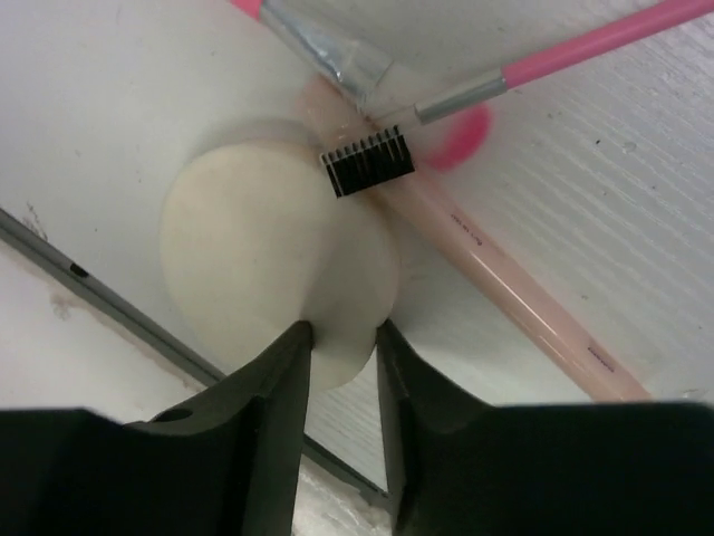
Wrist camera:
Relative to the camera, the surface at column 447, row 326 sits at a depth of 14.0 centimeters.
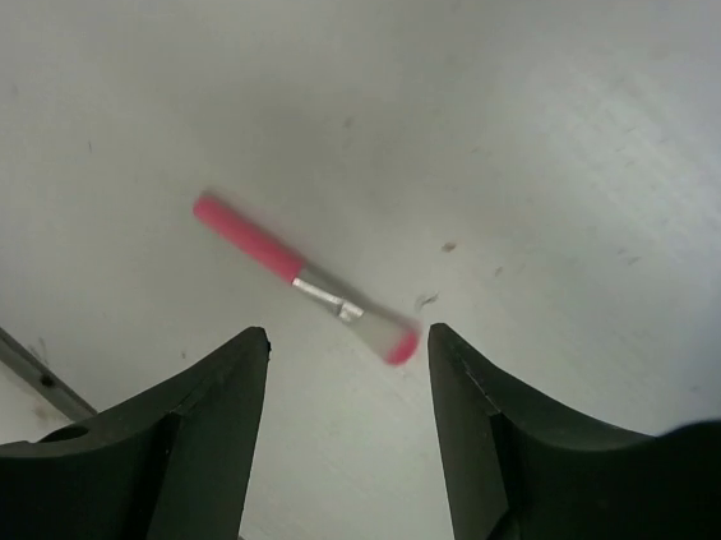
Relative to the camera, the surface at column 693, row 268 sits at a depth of 21.0 centimeters.
